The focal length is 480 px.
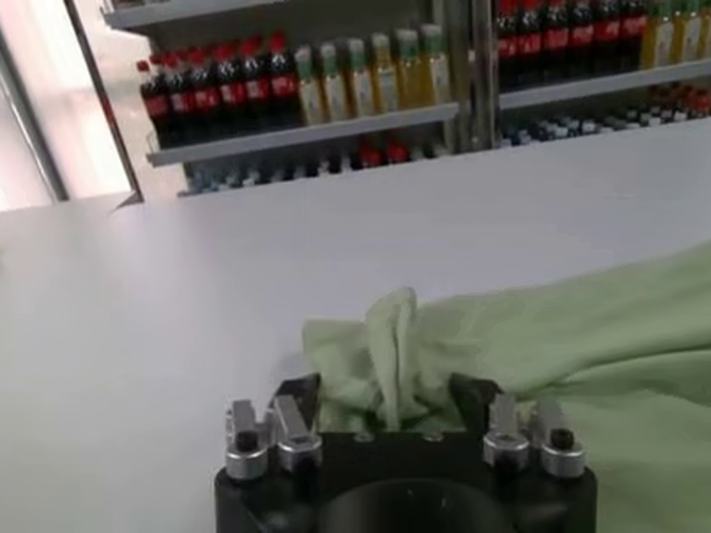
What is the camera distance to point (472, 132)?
1.253 m

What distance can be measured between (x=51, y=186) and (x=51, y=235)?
157.2 cm

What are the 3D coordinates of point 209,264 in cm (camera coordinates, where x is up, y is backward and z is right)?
(0.2, -41.5, -12.7)

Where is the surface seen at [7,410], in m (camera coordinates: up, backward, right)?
(-0.084, -0.276, -0.202)

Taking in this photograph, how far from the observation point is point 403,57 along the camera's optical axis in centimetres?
127.4

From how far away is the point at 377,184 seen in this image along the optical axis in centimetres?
53.8

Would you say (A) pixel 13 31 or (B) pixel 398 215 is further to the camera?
(A) pixel 13 31

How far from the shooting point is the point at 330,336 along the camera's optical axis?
273mm

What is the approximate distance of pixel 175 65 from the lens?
1237 millimetres

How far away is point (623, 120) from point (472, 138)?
1.715 ft

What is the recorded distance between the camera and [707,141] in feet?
1.643

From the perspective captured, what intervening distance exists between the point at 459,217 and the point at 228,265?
207 mm

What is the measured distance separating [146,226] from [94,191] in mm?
1668

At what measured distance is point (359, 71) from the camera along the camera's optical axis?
1265 millimetres

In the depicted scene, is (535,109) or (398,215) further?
(535,109)

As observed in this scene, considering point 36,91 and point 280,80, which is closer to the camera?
point 280,80

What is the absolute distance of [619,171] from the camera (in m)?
0.467
